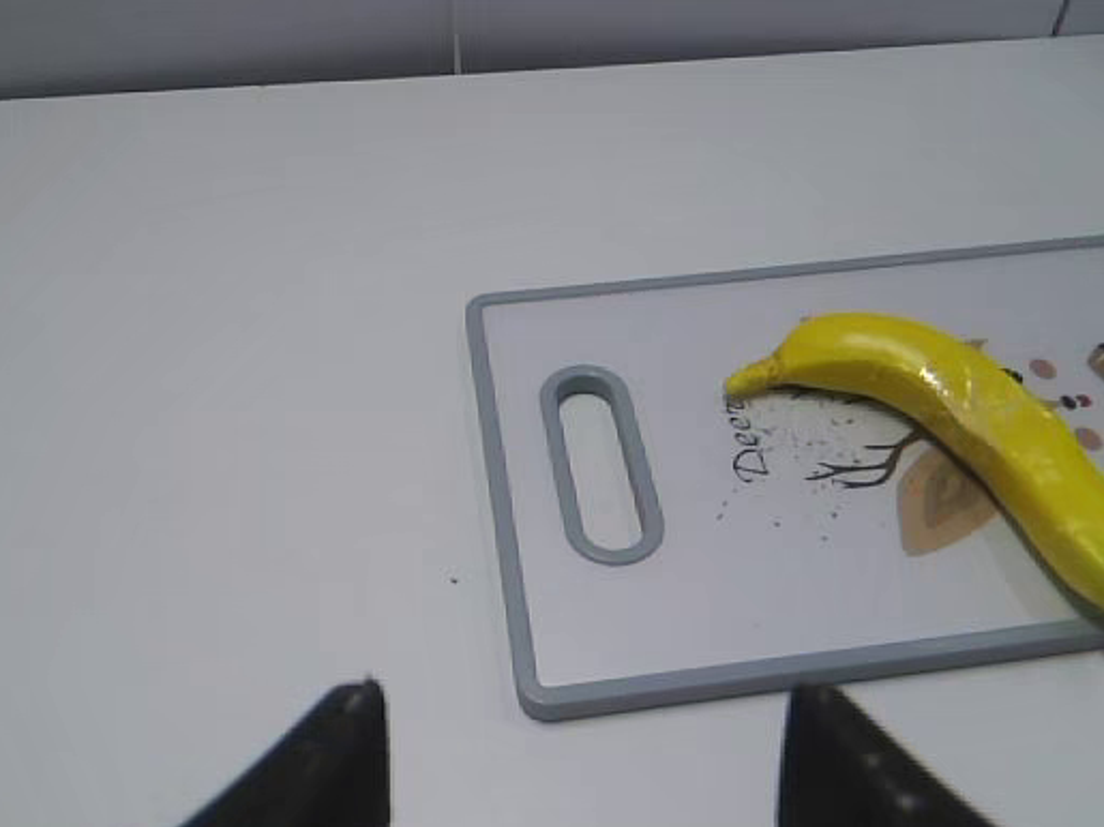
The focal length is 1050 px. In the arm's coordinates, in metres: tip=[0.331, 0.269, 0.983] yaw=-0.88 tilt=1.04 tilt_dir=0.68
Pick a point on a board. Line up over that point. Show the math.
Board: at (813, 547)
Where the gripper would land: below the image
Error right in the image ≈ 0.098 m
Error up in the image ≈ 0.193 m
Image right, in the arm's axes = (cos(yaw), sin(yaw)) = (cos(-0.88), sin(-0.88)) = (0.637, -0.771)
Image up, in the arm's axes = (-sin(yaw), cos(yaw)) = (0.771, 0.637)
Move = error right × image right + error up × image up = 0.098 × (0.637, -0.771) + 0.193 × (0.771, 0.637) = (0.211, 0.047) m
New position = tip + move = (0.331, 0.269) + (0.211, 0.047) = (0.542, 0.316) m
Distance to move = √(0.211² + 0.047²) = 0.216 m
Lined up before the move (within 0.02 m)? 0.216 ≥ 0.02, so no
